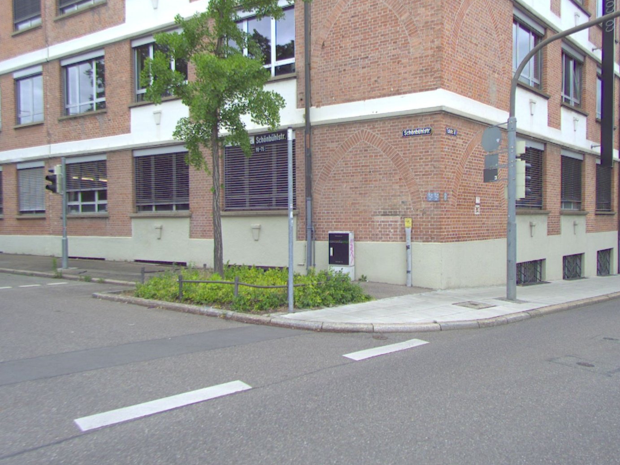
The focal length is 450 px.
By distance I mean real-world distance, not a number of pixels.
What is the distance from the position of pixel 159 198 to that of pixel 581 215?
607 inches

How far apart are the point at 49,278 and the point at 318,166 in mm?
7946

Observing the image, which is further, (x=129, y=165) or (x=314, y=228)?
(x=129, y=165)

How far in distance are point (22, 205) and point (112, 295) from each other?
1303 centimetres

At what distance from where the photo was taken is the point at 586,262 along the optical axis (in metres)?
17.7

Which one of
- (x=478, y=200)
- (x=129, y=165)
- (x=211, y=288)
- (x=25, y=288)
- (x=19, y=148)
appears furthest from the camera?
(x=19, y=148)

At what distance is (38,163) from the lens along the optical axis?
17.7 m

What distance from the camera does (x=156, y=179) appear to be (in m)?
17.1

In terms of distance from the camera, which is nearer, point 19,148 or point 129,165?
point 129,165

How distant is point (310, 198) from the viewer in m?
12.1

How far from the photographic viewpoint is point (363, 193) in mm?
11502

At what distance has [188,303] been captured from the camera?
7872 mm

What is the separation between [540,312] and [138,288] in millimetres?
7959

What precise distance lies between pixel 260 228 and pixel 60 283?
534 centimetres

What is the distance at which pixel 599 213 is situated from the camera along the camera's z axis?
1850 centimetres

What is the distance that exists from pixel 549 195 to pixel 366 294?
372 inches

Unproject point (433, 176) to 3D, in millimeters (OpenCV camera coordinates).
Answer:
(2931, -1290, 10729)

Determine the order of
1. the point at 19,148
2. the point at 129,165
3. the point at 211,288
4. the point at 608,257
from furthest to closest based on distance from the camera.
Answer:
the point at 608,257 > the point at 19,148 > the point at 129,165 > the point at 211,288

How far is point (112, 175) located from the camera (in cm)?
1572

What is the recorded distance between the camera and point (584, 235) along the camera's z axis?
679 inches

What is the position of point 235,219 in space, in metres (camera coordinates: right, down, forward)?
(-2.26, -0.39, 13.29)

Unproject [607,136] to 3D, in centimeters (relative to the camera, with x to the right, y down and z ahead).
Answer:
(1152, -357, 1762)

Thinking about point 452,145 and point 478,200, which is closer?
point 452,145
